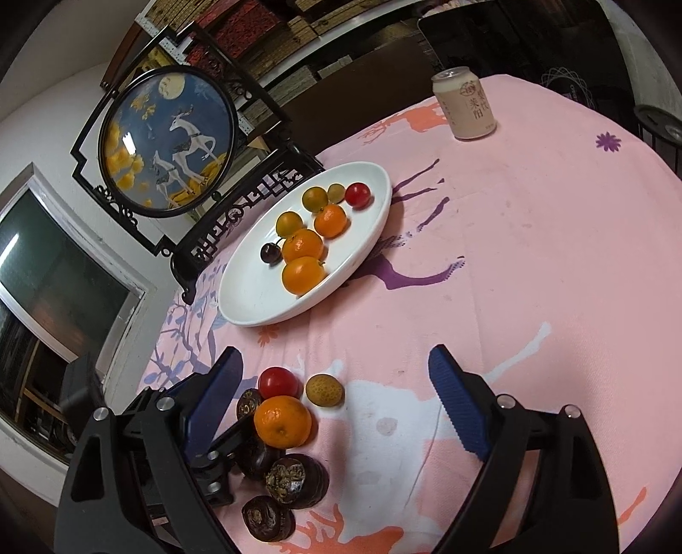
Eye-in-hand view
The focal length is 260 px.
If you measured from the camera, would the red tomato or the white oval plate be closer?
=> red tomato
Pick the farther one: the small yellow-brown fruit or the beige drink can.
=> beige drink can
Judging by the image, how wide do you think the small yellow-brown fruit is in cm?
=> 2.8
